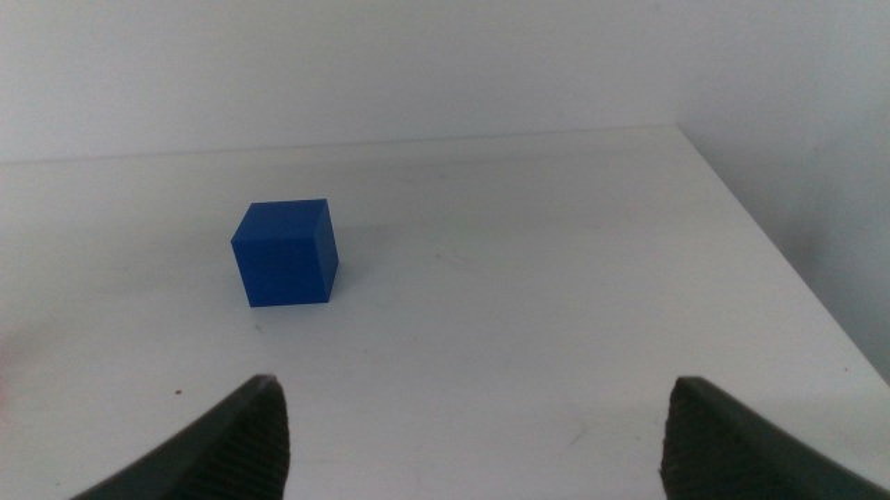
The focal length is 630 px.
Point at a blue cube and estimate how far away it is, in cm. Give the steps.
Pixel: (282, 240)
Opposite edges: (281, 201), (288, 304)
Size in the image = sqrt((288 - 281)^2 + (304 - 201)^2) = 103 px
Physical size: about 6.8 cm
Depth = focal length * physical size / size in the image = 630 * 6.8 / 103 = 41.6 cm
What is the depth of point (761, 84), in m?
0.62
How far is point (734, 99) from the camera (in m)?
0.63
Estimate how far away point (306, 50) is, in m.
0.61
